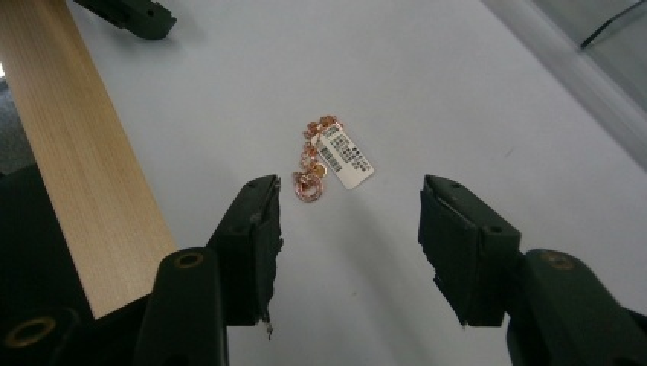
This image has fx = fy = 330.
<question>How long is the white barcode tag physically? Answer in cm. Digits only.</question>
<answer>3.0</answer>
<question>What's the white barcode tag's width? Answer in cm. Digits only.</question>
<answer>1.4</answer>
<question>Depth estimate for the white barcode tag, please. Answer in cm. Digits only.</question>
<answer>15.4</answer>
